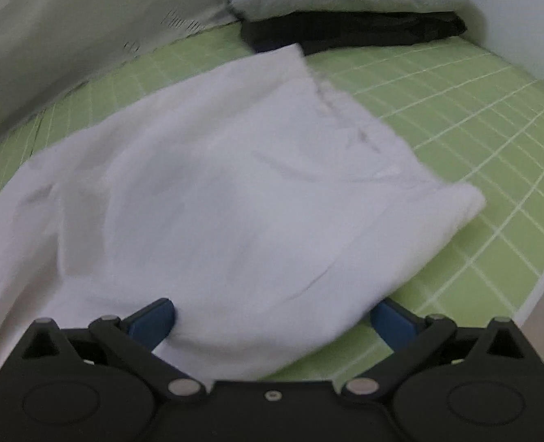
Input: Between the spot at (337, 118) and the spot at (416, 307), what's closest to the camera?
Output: The spot at (416, 307)
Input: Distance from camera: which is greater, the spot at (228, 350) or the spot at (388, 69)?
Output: The spot at (388, 69)
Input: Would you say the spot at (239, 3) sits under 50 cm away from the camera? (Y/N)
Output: Y
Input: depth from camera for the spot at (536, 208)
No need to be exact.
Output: Around 16 cm
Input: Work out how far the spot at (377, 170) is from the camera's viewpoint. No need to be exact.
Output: Around 18 cm
